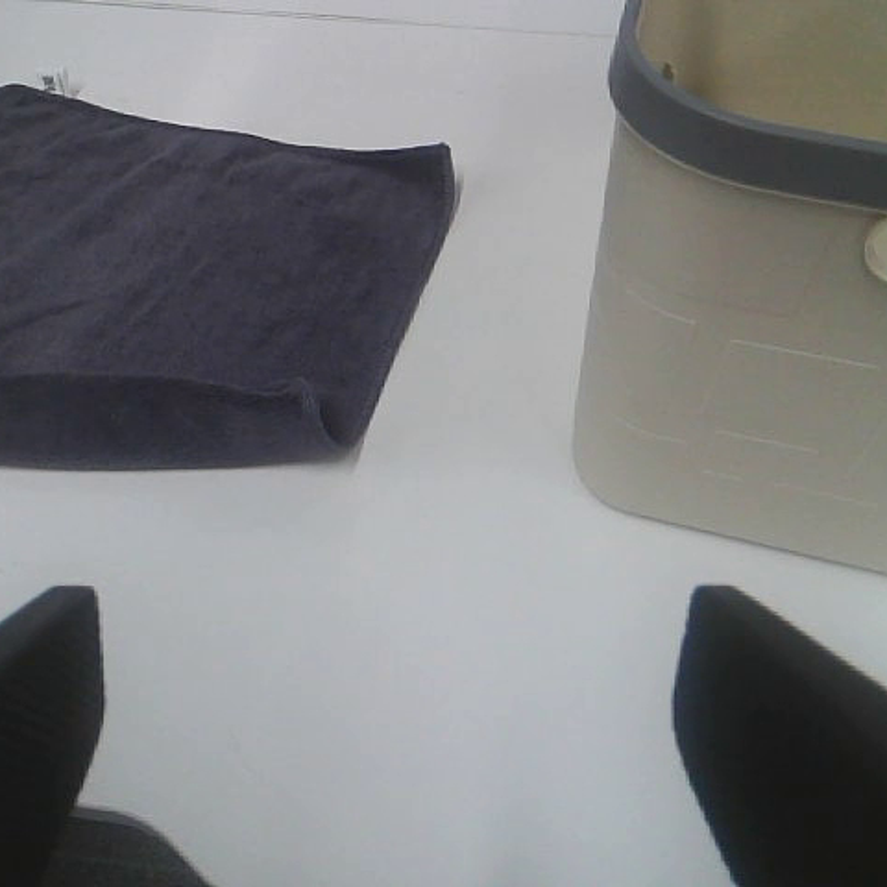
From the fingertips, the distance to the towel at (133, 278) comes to 43.5 cm.
